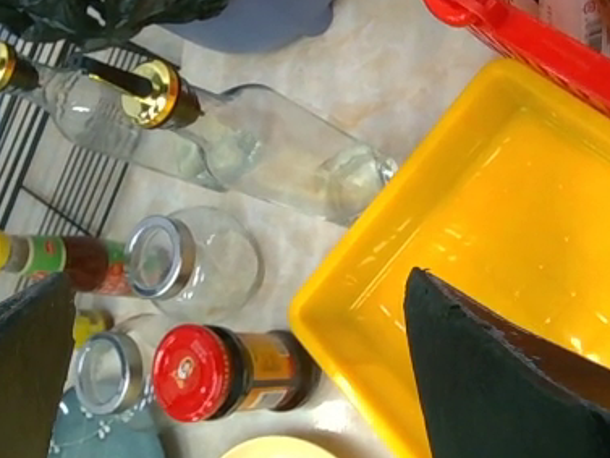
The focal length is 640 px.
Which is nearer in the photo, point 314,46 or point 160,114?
point 160,114

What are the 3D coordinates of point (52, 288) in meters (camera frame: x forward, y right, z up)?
(0.127, -0.052, -0.012)

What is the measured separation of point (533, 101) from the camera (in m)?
0.436

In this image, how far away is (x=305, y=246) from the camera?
0.561 m

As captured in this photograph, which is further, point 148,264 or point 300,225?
point 300,225

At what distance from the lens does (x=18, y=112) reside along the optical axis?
0.816m

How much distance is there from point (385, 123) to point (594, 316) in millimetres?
218

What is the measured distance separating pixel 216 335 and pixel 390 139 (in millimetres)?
221

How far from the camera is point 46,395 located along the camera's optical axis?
12.4 cm

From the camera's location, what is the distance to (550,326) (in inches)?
17.53

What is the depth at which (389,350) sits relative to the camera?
0.503 meters

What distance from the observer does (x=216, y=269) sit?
1.722 ft

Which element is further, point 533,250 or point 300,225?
point 300,225

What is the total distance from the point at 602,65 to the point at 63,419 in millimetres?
619

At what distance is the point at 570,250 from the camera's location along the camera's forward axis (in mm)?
446

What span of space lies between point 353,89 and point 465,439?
47.7 cm

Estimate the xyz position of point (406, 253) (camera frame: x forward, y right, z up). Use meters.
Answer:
(0.506, 0.079, -0.019)

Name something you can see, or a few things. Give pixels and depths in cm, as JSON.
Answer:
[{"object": "red-lidded jar", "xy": [227, 371], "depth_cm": 42.5}, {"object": "yellow tray", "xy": [581, 243], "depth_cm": 44.3}]
